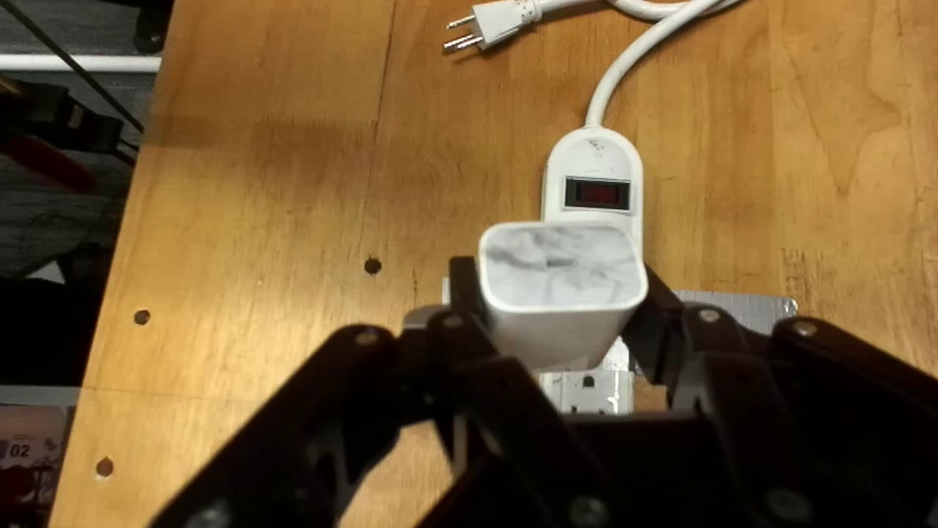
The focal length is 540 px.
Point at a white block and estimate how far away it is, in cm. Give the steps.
Position in the image: (560, 267)
Opposite edges: (482, 298), (646, 293)
Apparent size = sqrt((646 - 482)**2 + (298 - 293)**2) = 164 px
Physical size ~ 4.3 cm
Depth = focal length * physical size / apparent size = 540 * 4.3 / 164 = 14.2 cm
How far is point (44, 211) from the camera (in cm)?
107.7
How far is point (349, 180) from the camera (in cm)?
31.5
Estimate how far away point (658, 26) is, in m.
0.305
